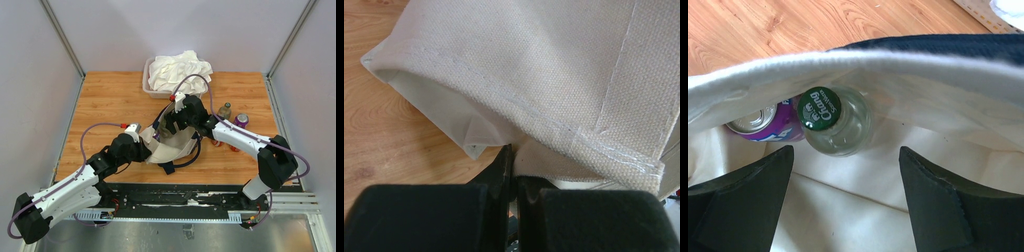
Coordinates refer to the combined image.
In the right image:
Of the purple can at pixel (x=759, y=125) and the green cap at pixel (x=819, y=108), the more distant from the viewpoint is the purple can.
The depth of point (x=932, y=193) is 3.4 inches.
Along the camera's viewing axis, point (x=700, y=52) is 12.7 inches out.
